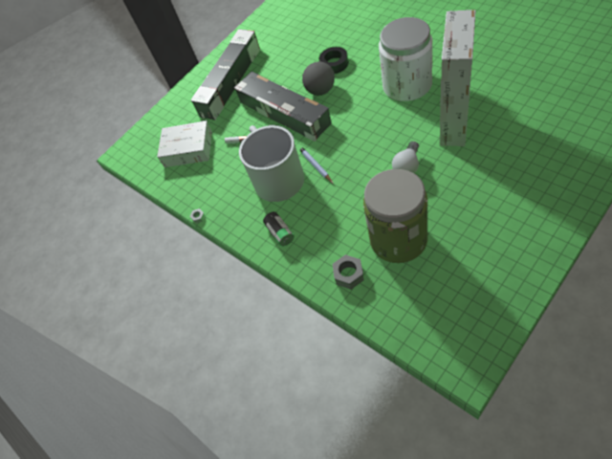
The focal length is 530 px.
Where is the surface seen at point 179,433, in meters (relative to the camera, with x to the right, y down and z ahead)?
(-0.320, 0.515, 1.321)

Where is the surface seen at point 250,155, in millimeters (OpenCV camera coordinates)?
(-87, -115, 821)

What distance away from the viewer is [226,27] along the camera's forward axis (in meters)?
2.607

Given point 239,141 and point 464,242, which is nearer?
point 464,242

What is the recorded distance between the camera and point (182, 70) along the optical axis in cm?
208.6

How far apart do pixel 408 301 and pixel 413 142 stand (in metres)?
0.248

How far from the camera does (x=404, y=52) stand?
0.799 m

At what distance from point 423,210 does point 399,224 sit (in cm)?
3.4

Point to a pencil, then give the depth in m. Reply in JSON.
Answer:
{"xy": [316, 164], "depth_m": 0.840}

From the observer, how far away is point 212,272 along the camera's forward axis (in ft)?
6.098

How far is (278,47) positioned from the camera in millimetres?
1025

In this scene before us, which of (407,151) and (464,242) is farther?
(407,151)

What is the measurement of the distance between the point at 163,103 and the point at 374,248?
533mm

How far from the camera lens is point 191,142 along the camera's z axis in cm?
89.0

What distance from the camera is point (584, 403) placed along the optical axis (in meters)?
1.423

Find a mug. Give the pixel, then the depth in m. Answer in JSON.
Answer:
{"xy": [270, 153], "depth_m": 0.849}

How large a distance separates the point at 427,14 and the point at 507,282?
1.822 feet

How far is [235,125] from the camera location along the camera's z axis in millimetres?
934

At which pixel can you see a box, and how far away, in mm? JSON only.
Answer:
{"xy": [226, 75], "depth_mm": 946}

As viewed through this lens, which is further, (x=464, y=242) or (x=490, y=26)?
(x=490, y=26)
